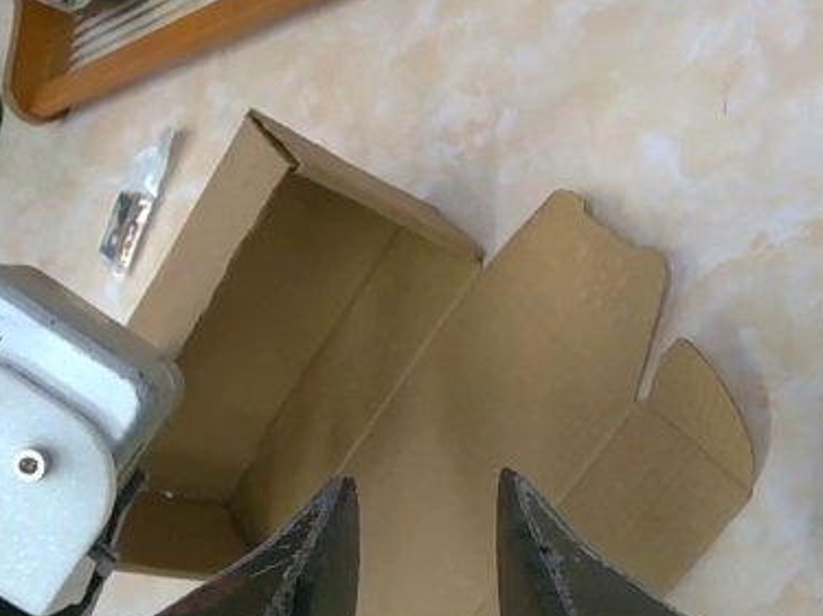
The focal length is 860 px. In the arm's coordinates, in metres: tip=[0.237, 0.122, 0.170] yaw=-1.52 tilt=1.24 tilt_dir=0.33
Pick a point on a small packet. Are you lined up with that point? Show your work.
Small packet: at (145, 178)
Going straight down, the gripper lands at: (742, 542)
Offset right in the image ≈ -0.335 m
Offset up in the image ≈ 0.226 m
Image right, in the arm's axes = (cos(yaw), sin(yaw)) = (cos(-1.52), sin(-1.52)) = (0.051, -0.999)
Image up, in the arm's axes = (-sin(yaw), cos(yaw)) = (0.999, 0.051)
Move = offset right * image right + offset up * image up = -0.335 * (0.051, -0.999) + 0.226 * (0.999, 0.051) = (0.209, 0.346) m
Target = tip + move = (0.237, 0.122) + (0.209, 0.346) = (0.446, 0.468) m
Length of the move = sqrt(0.209^2 + 0.346^2) = 0.404 m
Lined up (within 0.02 m)? 0.404 >= 0.02, so no
